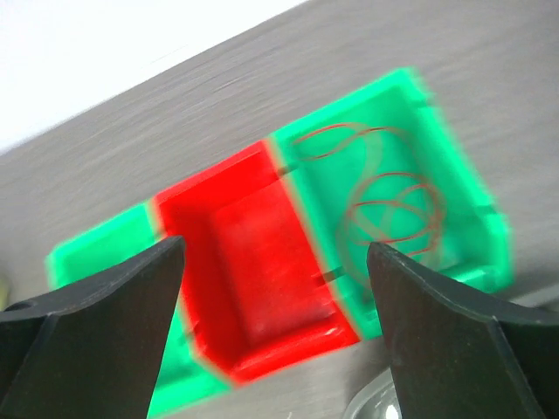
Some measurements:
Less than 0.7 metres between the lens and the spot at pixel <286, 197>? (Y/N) Y
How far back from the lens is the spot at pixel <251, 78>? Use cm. 38.6 centimetres
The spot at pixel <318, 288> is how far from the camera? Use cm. 32.1 centimetres
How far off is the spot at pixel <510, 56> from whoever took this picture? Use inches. 12.2 inches
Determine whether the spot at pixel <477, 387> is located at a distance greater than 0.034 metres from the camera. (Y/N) Y
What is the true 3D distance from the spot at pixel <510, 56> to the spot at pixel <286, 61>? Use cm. 21.6 centimetres
